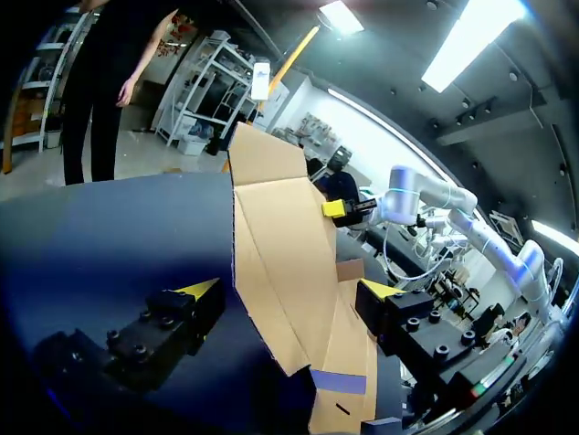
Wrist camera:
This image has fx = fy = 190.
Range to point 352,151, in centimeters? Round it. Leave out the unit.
452

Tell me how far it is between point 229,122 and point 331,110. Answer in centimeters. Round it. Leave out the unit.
278

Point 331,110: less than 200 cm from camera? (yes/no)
No.

